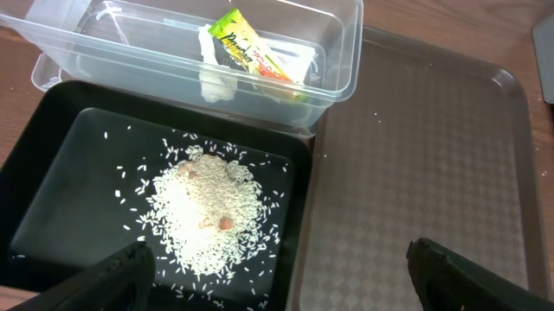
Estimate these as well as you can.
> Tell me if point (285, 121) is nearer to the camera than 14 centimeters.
no
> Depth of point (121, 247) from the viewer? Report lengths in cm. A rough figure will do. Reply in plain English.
Roughly 27 centimeters.
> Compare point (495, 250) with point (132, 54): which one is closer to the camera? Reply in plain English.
Point (132, 54) is closer to the camera.
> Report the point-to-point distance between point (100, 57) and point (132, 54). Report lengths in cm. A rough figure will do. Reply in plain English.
Just about 4 centimeters.
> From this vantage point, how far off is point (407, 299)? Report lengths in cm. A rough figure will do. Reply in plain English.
Maybe 30 centimeters.
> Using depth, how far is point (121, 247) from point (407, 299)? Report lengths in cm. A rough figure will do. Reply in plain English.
Around 30 centimeters, point to point.
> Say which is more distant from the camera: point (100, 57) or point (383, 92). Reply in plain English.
It's point (383, 92).
